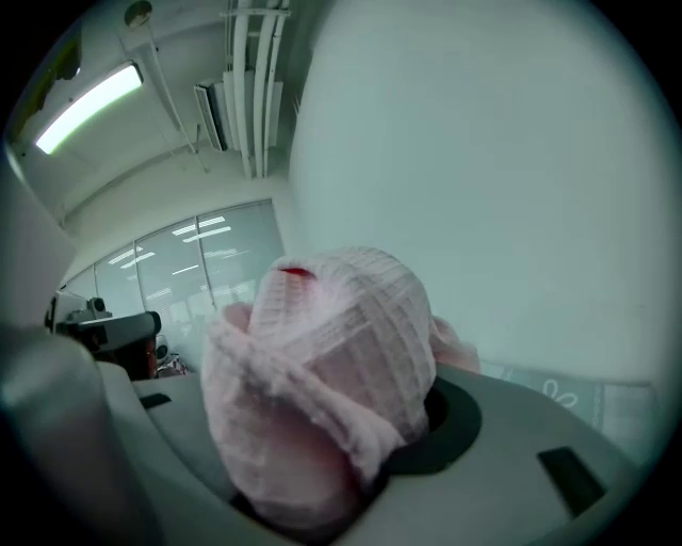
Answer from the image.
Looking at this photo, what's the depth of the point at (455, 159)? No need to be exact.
0.3 m.
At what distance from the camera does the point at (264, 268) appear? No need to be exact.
2.0 m.
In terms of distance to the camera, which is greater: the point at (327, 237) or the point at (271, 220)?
The point at (271, 220).
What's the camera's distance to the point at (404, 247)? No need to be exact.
0.6 m.
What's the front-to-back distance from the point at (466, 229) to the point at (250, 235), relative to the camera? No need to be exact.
1.6 m.
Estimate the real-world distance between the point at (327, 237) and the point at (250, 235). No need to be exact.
1.3 m.
